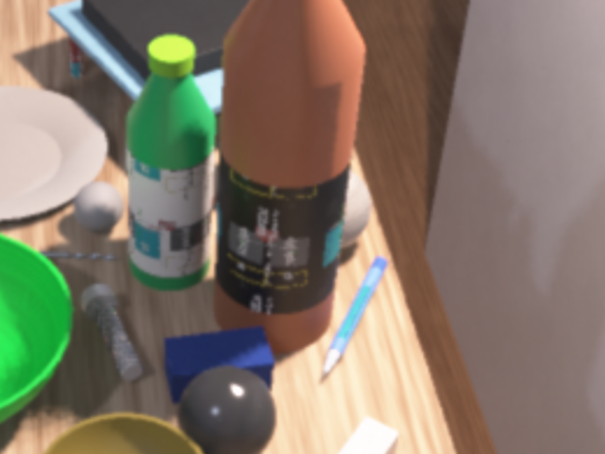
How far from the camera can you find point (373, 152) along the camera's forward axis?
221.6 cm

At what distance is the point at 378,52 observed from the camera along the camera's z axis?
2435 mm

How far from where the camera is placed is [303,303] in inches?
36.38

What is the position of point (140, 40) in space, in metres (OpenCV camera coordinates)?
(-0.132, -0.152, 1.082)

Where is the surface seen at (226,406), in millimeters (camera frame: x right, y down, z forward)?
(-47, 112, 833)

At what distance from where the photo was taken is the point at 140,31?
1.092 meters

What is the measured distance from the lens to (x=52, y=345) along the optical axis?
896 mm

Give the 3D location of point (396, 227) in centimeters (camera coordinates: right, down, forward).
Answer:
(14.5, 0.0, 208.2)

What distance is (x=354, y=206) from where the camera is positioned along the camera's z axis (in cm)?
99.6

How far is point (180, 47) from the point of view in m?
0.883

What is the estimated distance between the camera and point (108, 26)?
3.620 feet

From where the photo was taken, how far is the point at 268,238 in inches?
34.59
